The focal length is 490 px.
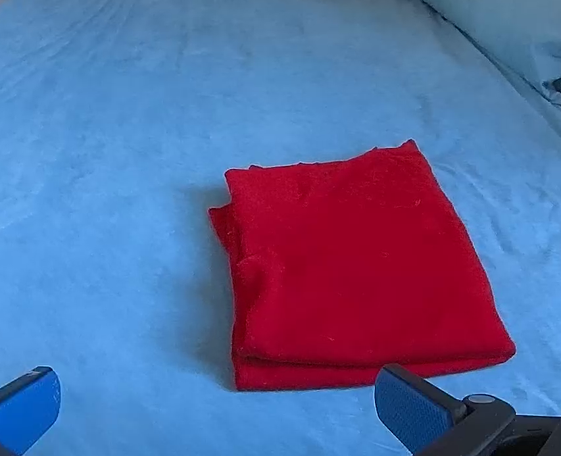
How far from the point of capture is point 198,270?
407mm

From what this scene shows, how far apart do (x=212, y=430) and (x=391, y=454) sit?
0.119 m

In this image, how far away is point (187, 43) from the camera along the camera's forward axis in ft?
2.688

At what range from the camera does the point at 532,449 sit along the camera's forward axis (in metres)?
0.086

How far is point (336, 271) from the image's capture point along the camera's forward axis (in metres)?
0.403

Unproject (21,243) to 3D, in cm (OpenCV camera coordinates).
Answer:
(-24.5, 1.2, 41.8)

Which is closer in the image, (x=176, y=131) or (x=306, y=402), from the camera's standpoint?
(x=306, y=402)

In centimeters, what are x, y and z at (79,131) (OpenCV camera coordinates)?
(-25.3, -12.6, 58.0)

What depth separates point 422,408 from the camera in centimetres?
11.1

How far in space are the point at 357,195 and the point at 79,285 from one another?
0.277 meters

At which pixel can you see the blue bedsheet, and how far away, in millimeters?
[24, 131], 585 millimeters

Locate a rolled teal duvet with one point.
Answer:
(551,20)

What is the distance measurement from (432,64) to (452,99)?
0.424 ft

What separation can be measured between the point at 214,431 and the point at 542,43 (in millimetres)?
740

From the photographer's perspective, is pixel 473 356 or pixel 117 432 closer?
pixel 117 432

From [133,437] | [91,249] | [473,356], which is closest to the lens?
[133,437]

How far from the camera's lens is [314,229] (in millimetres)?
440

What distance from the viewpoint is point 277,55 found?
0.775 m

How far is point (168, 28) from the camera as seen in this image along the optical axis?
891mm
